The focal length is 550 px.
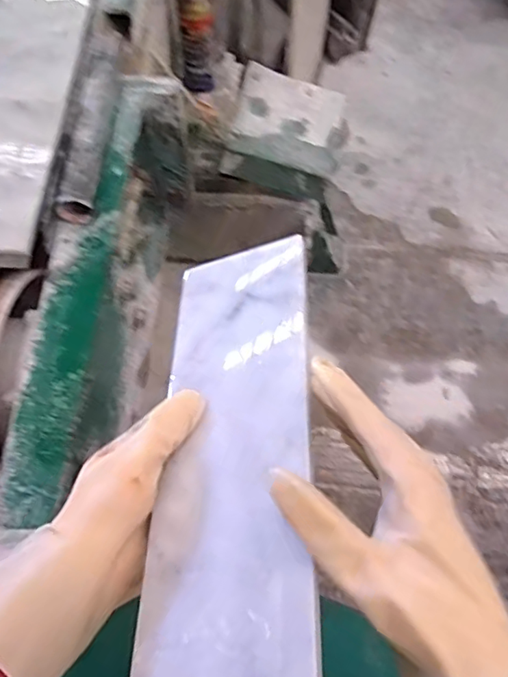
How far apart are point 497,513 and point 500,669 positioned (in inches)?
40.71

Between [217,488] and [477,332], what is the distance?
3.810 ft

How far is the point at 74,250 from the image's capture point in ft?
1.93

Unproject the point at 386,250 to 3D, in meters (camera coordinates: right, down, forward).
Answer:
(0.348, -0.228, 1.465)

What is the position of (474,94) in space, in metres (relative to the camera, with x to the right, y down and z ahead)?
(0.661, -0.730, 1.704)

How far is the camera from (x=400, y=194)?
5.078 ft

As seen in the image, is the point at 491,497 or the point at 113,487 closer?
the point at 113,487

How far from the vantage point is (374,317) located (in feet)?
4.49

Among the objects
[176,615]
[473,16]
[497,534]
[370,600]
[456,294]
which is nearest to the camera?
[370,600]

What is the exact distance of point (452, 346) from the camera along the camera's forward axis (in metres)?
1.32

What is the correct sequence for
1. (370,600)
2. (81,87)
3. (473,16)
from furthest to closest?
(473,16)
(81,87)
(370,600)

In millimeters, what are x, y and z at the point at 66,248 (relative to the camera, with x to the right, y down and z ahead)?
(-198, -94, 584)

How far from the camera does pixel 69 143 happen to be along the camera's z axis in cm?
60.3

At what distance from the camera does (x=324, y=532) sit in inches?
10.38

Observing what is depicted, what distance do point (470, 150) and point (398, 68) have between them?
1.229ft

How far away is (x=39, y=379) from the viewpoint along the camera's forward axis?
0.52 m

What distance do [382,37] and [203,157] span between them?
1.04 metres

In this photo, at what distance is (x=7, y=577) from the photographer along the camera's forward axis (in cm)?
28.5

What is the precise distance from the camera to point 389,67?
176.5 centimetres

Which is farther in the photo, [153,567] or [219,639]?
[153,567]

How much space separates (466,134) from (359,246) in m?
0.53

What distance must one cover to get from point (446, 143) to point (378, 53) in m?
0.40
